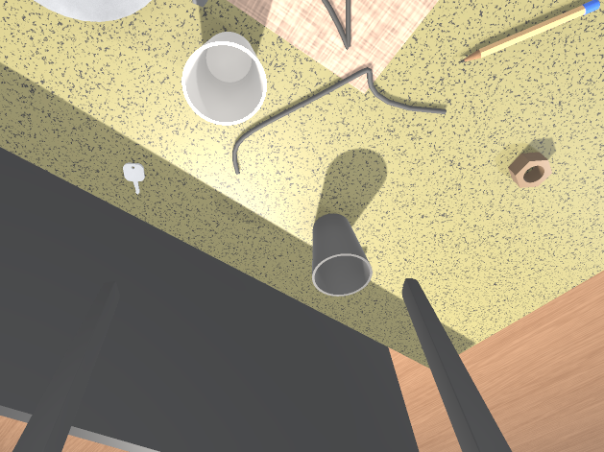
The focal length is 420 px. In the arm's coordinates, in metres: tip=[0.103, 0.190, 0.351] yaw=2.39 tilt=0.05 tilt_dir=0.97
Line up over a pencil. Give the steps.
Pencil: at (535, 30)
Where the gripper would land: (257, 30)
Offset right in the image ≈ 0.282 m
Offset up in the image ≈ 0.000 m
Image right, in the arm's axes = (cos(yaw), sin(yaw)) = (cos(2.39), sin(2.39)) = (-0.731, 0.683)
Image up, in the arm's axes = (-sin(yaw), cos(yaw)) = (-0.683, -0.731)
Move = offset right × image right + offset up × image up = 0.282 × (-0.731, 0.683) + 0.000 × (-0.683, -0.731) = (-0.206, 0.193) m
Goal = tip + move = (0.103, 0.190) + (-0.206, 0.193) = (-0.103, 0.383) m
Distance to move = √((-0.206)² + 0.193²) = 0.282 m
Lined up before moving (within 0.02 m)? 0.282 ≥ 0.02, so no
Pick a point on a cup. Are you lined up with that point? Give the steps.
Cup: at (225, 80)
Where the gripper would land: (257, 30)
Offset right in the image ≈ -0.036 m
Offset up in the image ≈ -0.050 m
Image right, in the arm's axes = (cos(yaw), sin(yaw)) = (cos(2.39), sin(2.39)) = (-0.731, 0.683)
Image up, in the arm's axes = (-sin(yaw), cos(yaw)) = (-0.683, -0.731)
Move = offset right × image right + offset up × image up = -0.036 × (-0.731, 0.683) + (-0.050) × (-0.683, -0.731) = (0.060, 0.012) m
Goal = tip + move = (0.103, 0.190) + (0.060, 0.012) = (0.163, 0.202) m
Distance to move = √(0.060² + 0.012²) = 0.061 m
Lined up (within 0.02 m)? 0.061 ≥ 0.02, so no
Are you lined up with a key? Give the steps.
Key: at (133, 174)
Where the gripper would land: (257, 30)
Offset right in the image ≈ -0.159 m
Offset up in the image ≈ -0.169 m
Image right, in the arm's axes = (cos(yaw), sin(yaw)) = (cos(2.39), sin(2.39)) = (-0.731, 0.683)
Image up, in the arm's axes = (-sin(yaw), cos(yaw)) = (-0.683, -0.731)
Move = offset right × image right + offset up × image up = -0.159 × (-0.731, 0.683) + (-0.169) × (-0.683, -0.731) = (0.232, 0.015) m
Goal = tip + move = (0.103, 0.190) + (0.232, 0.015) = (0.335, 0.205) m
Distance to move = √(0.232² + 0.015²) = 0.232 m
Lined up (within 0.02 m)? 0.232 ≥ 0.02, so no
